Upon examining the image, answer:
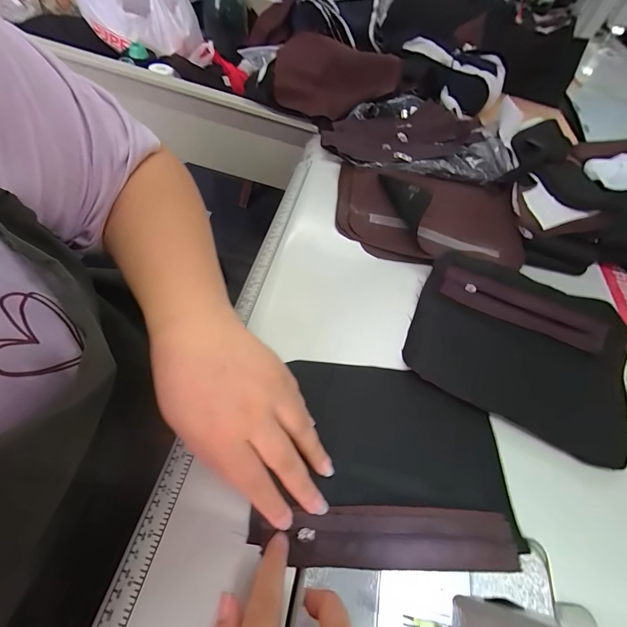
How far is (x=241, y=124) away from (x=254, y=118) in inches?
1.35

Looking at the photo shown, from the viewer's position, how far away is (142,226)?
26.4 centimetres

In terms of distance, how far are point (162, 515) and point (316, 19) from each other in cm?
81.5

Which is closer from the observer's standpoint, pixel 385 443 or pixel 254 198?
pixel 385 443

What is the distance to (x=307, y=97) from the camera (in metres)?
0.522

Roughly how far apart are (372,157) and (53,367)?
0.471 m

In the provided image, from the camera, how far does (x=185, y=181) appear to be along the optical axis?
0.302 m

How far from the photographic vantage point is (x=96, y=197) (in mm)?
246

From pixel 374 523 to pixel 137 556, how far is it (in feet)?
0.533

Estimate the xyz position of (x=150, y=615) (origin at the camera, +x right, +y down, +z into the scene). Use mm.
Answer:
(-100, 185, 199)

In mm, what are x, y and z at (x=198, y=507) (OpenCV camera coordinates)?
(-81, 137, 228)

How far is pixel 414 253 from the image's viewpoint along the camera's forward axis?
0.396m

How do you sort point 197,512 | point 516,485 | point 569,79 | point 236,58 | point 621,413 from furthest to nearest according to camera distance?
1. point 569,79
2. point 236,58
3. point 621,413
4. point 516,485
5. point 197,512

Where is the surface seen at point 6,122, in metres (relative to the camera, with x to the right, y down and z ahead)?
(-0.170, -0.106, 0.179)

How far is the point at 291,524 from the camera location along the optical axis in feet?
0.734

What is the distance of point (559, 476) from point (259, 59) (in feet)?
2.434

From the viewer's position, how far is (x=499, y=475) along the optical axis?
0.894 ft

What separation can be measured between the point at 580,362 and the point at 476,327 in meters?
0.106

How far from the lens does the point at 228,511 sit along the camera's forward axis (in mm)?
228

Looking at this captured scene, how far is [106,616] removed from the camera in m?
0.202

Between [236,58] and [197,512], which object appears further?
[236,58]

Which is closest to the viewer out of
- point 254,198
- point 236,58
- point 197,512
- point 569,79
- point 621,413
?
point 197,512

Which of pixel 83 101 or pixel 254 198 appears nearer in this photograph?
pixel 83 101
